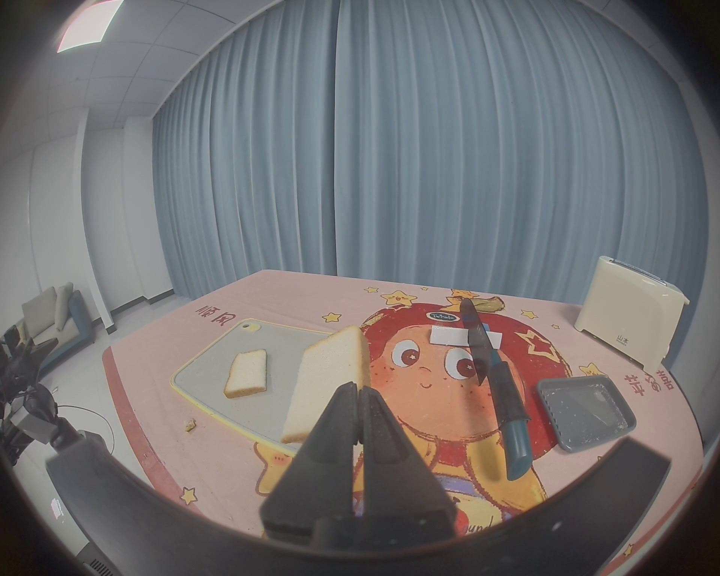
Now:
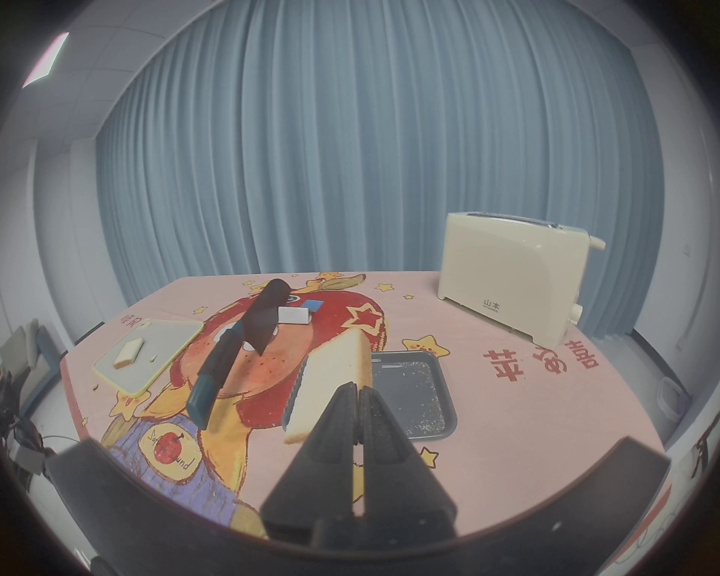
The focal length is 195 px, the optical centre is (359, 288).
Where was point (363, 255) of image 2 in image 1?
[452, 270]
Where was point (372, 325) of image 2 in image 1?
[550, 353]
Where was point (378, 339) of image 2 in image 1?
[564, 366]
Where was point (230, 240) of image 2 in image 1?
[305, 236]
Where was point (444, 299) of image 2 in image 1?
[582, 331]
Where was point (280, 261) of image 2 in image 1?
[358, 266]
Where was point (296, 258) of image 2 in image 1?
[378, 265]
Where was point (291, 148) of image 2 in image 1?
[387, 151]
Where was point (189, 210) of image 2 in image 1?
[260, 200]
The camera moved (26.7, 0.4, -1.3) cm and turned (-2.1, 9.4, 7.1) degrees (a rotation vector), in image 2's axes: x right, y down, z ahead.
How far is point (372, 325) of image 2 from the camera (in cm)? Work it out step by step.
Match in image 1: (550, 353)
Lens distortion: too large to triangulate
Estimated depth ≈ 30.0 cm
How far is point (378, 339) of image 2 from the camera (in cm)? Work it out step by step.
Match in image 1: (564, 366)
Lens distortion: too large to triangulate
Estimated depth ≈ 26.9 cm
